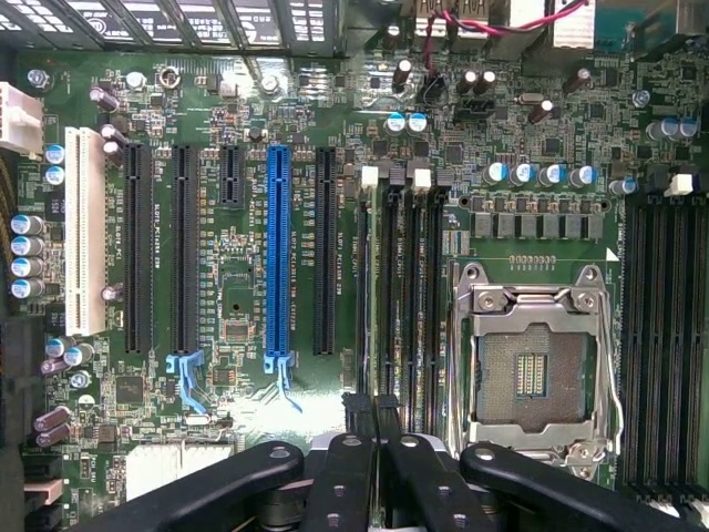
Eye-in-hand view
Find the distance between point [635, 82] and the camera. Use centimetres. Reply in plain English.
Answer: The depth of point [635, 82] is 20.3 centimetres.
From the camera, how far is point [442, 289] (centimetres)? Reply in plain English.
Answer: Looking through the camera, point [442, 289] is about 20.0 centimetres away.
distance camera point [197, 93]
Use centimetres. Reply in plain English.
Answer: Measured from the camera, point [197, 93] is 19.3 centimetres away.
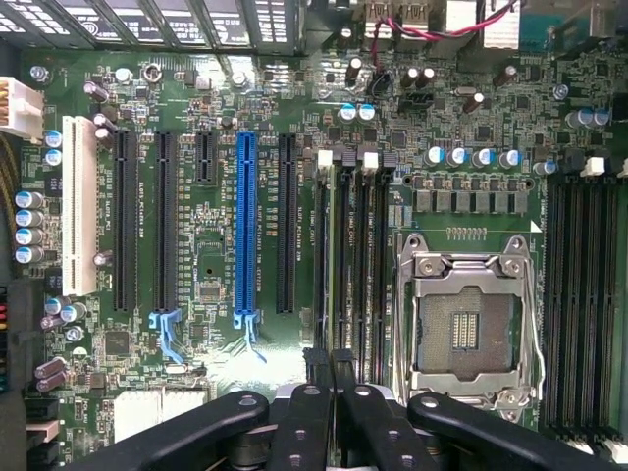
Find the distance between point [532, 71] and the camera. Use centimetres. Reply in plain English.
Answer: The depth of point [532, 71] is 20.7 centimetres.
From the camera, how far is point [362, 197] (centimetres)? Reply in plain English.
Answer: Looking through the camera, point [362, 197] is about 20.2 centimetres away.
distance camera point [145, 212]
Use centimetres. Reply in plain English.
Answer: Measured from the camera, point [145, 212] is 19.9 centimetres away.
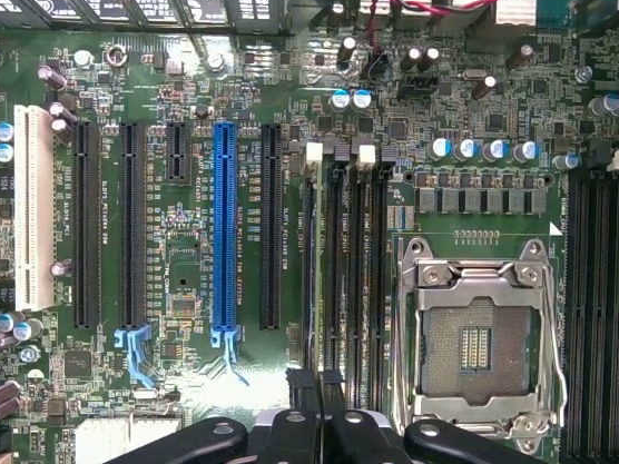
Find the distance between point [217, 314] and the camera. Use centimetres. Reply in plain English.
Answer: The depth of point [217, 314] is 19.2 centimetres.
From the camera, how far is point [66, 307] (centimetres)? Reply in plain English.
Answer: Looking through the camera, point [66, 307] is about 19.4 centimetres away.
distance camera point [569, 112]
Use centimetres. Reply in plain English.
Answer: Measured from the camera, point [569, 112] is 21.2 centimetres away.
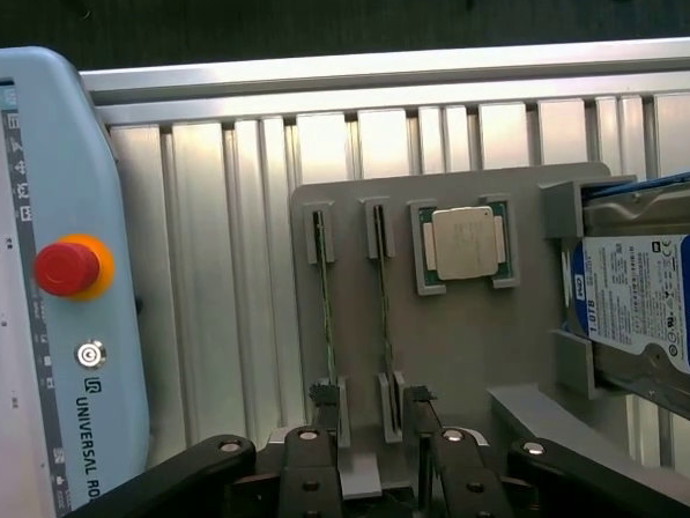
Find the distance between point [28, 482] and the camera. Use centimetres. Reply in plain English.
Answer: The depth of point [28, 482] is 26.9 centimetres.
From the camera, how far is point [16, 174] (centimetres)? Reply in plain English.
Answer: Looking through the camera, point [16, 174] is about 25.7 centimetres away.
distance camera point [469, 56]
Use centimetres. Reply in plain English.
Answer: Measured from the camera, point [469, 56] is 29.7 centimetres away.
